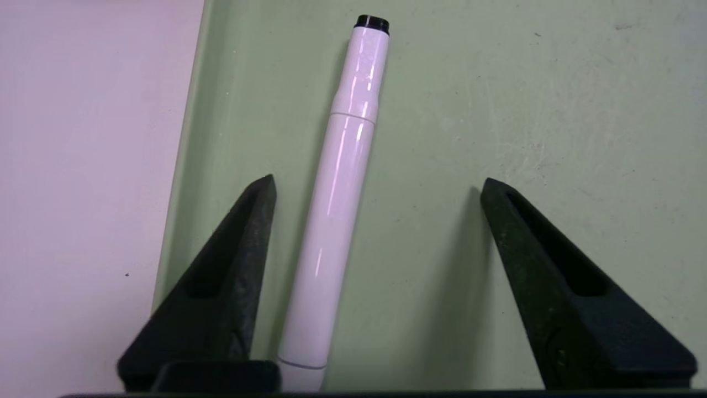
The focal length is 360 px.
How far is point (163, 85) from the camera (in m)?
0.14
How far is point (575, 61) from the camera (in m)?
0.13
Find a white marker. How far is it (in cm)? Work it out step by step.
Location: (302, 354)
Edge pixels: (311, 200), (357, 209)
Size in pixels = √((357 - 311)² + (209 - 200)²) = 47 px
Physical size ≈ 1.5 cm
Distance from the camera = focal length × physical size / size in pixels = 360 × 1.5 / 47 = 11.5 cm
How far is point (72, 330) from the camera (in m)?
0.13
